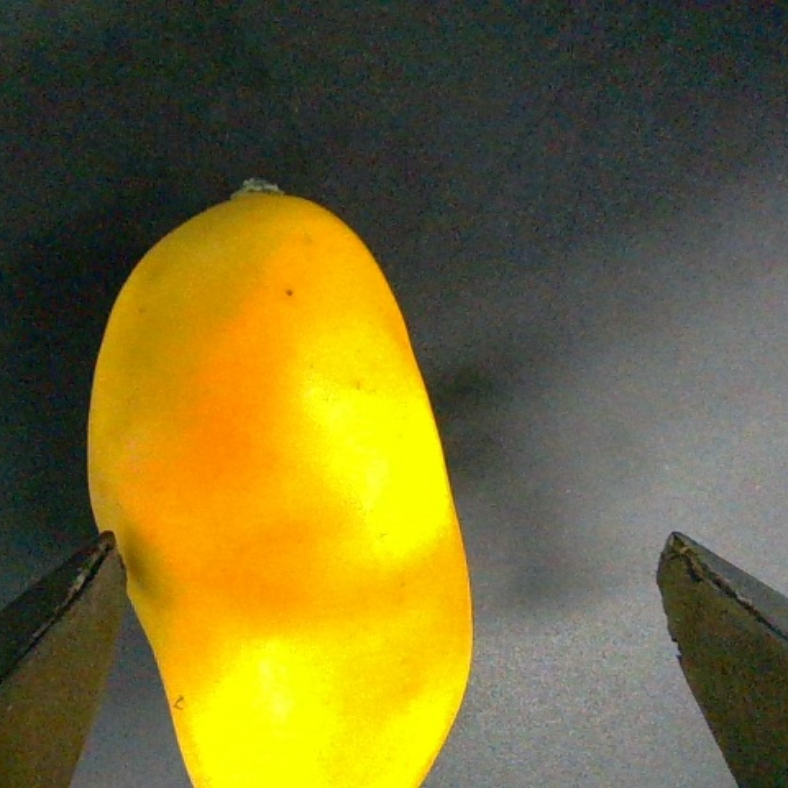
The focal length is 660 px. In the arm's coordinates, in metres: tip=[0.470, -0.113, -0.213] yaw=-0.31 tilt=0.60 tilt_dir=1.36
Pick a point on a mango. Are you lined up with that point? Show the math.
Mango: pixel (283, 491)
Spot straight below the gripper: (375, 548)
Error right in the picture ≈ -0.013 m
Error up in the picture ≈ 0.010 m
Picture right, in the arm's axes = (cos(yaw), sin(yaw)) = (cos(-0.31), sin(-0.31)) = (0.952, -0.305)
Picture up, in the arm's axes = (-sin(yaw), cos(yaw)) = (0.305, 0.952)
Move = error right * picture right + error up * picture up = -0.013 * (0.952, -0.305) + 0.010 * (0.305, 0.952) = (-0.009, 0.013) m
Goal = tip + move = (0.470, -0.113) + (-0.009, 0.013) = (0.461, -0.100) m
Distance to move = sqrt((-0.009)^2 + 0.013^2) = 0.016 m
Lined up (within 0.02 m)? 0.016 < 0.02, so yes
